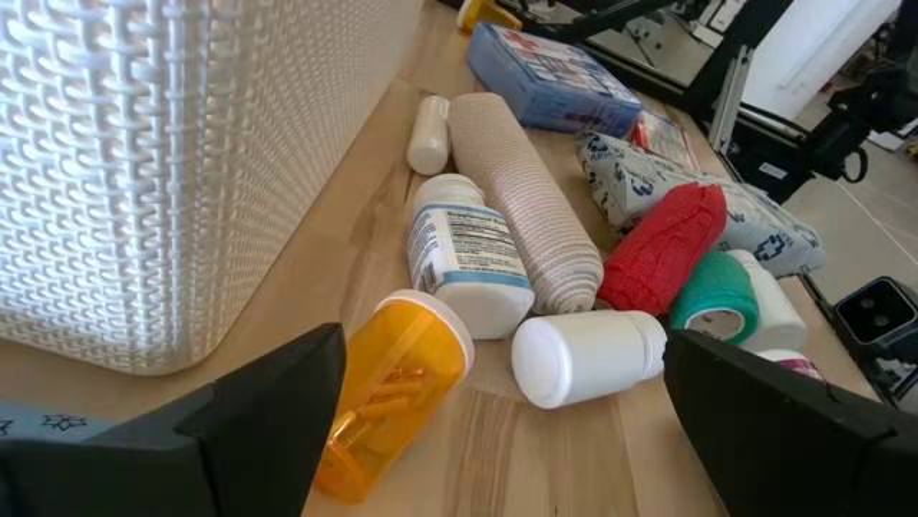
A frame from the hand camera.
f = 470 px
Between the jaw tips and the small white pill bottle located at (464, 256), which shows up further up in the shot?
the small white pill bottle located at (464, 256)
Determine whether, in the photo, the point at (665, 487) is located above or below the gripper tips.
below
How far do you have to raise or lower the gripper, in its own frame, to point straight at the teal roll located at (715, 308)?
6.2 cm down
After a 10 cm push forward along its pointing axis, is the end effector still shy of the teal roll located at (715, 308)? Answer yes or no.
yes
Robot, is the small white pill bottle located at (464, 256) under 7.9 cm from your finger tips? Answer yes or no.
no
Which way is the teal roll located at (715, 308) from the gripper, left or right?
right
